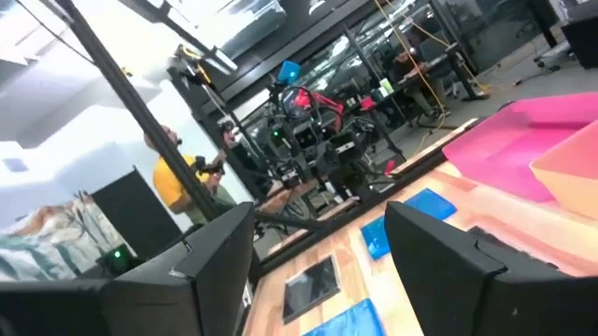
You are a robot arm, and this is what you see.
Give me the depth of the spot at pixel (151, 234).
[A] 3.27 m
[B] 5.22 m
[A]
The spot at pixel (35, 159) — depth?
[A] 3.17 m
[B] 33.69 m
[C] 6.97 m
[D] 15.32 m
[A]
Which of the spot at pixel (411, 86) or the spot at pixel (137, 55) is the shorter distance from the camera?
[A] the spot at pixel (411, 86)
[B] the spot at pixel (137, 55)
[B]
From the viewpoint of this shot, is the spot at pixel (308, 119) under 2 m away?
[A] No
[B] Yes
[B]
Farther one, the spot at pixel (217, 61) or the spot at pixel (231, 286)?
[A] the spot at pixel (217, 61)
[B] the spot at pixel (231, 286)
[A]
